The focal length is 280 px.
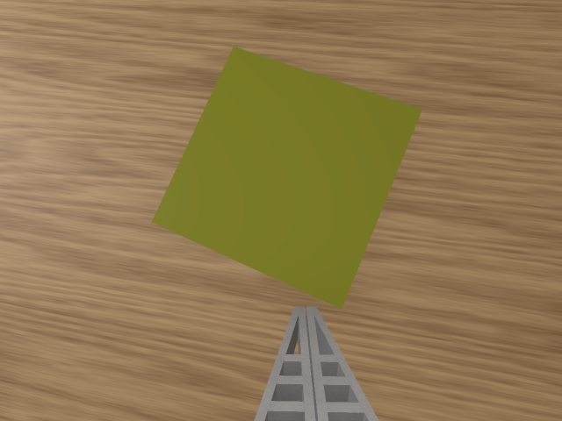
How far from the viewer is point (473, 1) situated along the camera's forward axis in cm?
15.8

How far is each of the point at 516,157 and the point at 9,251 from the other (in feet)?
0.948

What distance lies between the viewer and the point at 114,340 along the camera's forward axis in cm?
15.6

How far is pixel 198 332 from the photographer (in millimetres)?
152

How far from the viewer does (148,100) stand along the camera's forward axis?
6.77 inches

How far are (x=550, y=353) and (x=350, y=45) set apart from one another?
186mm

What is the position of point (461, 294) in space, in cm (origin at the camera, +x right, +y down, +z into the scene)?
(8.9, 4.1, 14.0)

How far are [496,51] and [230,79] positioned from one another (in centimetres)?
14.5

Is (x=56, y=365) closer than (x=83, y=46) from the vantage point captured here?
Yes

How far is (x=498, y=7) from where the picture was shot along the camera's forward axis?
15.6 centimetres

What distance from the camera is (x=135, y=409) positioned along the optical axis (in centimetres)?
15.0

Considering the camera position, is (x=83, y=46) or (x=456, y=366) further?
(x=83, y=46)

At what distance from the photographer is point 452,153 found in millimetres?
149

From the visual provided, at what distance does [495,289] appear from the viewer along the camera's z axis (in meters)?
0.139

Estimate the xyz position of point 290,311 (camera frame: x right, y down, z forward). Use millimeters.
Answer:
(5, 53, 148)

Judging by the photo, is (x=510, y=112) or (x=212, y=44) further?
(x=212, y=44)

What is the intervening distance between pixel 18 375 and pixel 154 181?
13.3 cm
